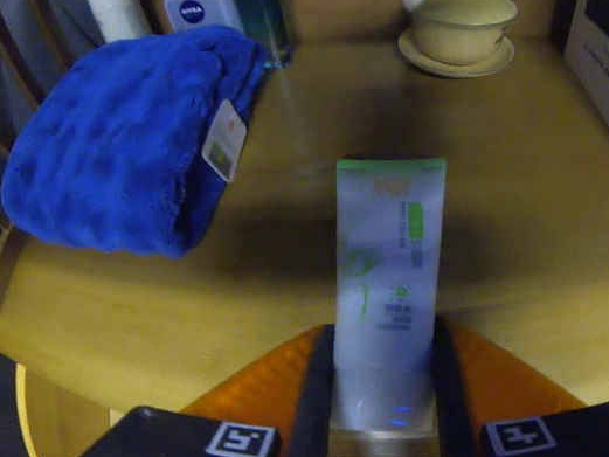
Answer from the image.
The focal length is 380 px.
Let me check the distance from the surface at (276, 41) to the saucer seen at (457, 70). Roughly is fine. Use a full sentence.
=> As the crow flies, the surface at (276, 41) to the saucer seen at (457, 70) is 14 centimeters.
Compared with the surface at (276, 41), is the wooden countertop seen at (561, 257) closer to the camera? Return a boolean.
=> true
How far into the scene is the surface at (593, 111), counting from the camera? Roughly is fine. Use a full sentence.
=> The surface at (593, 111) lies at roughly 21 centimeters from the camera.
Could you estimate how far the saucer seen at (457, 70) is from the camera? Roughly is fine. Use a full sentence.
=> The saucer seen at (457, 70) has a depth from the camera of 24 centimeters.
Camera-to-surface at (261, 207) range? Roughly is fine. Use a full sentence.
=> The scene depth at the surface at (261, 207) is 22 centimeters.
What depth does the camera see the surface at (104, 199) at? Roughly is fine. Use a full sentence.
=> Relative to the camera, the surface at (104, 199) sits at a depth of 17 centimeters.
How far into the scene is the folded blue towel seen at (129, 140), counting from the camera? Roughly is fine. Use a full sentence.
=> From where the picture was taken, the folded blue towel seen at (129, 140) is about 18 centimeters away.
